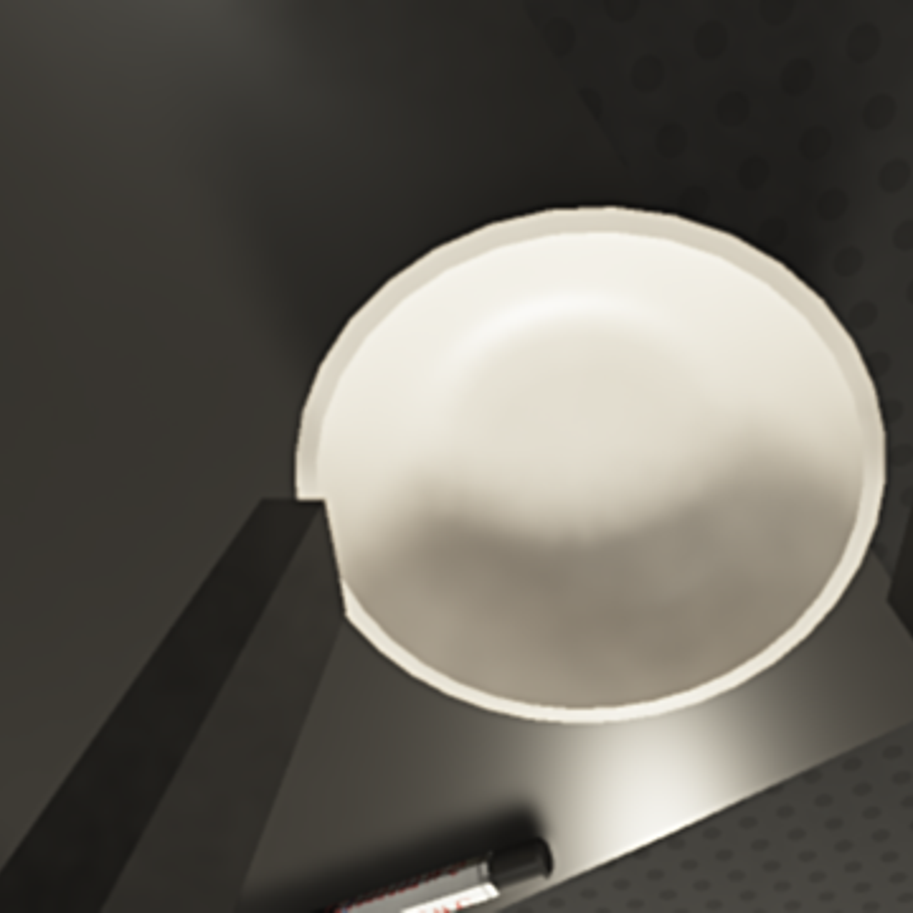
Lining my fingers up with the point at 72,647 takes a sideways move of 11.2 cm left.
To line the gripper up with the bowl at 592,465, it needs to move 0.2 cm left.
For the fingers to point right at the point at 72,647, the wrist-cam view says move down.
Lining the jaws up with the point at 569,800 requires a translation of 0.5 cm left and 9.6 cm down.
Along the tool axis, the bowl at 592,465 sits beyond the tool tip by 2.7 cm.
